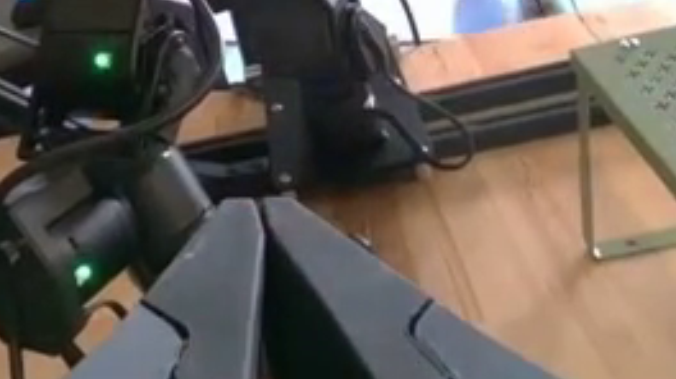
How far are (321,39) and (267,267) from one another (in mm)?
528

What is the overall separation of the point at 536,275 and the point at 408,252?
0.086 metres

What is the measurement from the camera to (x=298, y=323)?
3.33 inches

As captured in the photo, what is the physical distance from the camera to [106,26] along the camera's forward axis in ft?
1.247

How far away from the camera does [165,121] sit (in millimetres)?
381

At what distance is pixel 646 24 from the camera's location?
2.589 ft

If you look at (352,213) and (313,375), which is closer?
(313,375)

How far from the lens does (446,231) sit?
2.029 ft

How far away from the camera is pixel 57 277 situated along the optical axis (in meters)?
0.345

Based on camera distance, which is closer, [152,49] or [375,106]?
[152,49]

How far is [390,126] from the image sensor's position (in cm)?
68.1

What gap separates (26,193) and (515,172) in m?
0.406

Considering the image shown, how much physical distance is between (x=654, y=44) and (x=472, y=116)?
0.241 metres

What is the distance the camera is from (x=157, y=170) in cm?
39.4

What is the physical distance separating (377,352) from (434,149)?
2.036ft

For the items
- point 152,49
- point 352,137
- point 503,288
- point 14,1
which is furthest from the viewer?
point 14,1

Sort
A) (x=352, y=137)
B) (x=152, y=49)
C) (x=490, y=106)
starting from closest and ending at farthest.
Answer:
1. (x=152, y=49)
2. (x=352, y=137)
3. (x=490, y=106)

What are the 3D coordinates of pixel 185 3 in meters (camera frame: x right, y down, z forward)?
(-0.076, -0.092, 0.401)

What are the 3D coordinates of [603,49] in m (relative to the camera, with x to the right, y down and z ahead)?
(0.145, -0.079, 0.488)

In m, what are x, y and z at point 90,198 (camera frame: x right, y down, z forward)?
(-0.116, 0.005, 0.378)

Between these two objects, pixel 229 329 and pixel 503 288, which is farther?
pixel 503 288

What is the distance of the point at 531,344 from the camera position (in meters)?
0.532
